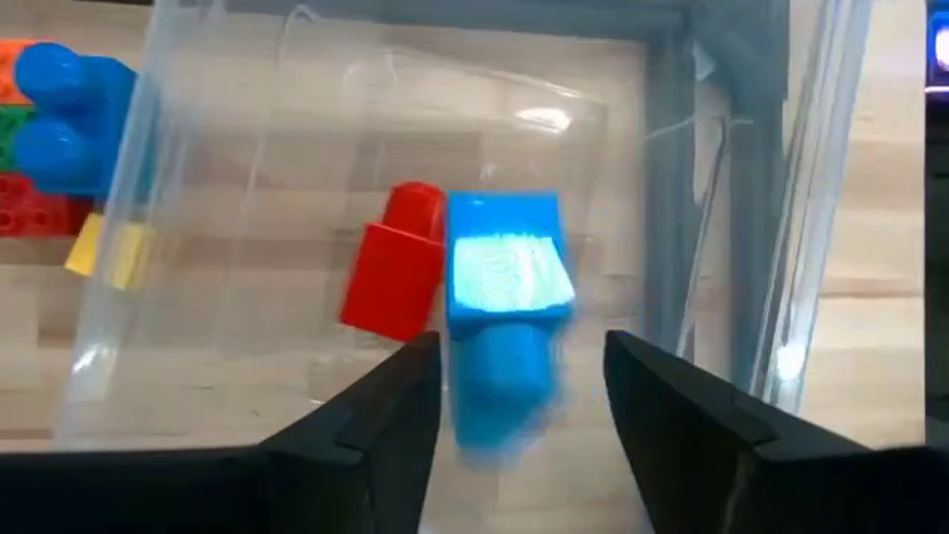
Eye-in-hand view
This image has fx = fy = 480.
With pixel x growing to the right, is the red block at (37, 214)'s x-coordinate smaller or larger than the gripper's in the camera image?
smaller
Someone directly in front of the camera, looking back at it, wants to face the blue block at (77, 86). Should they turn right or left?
right
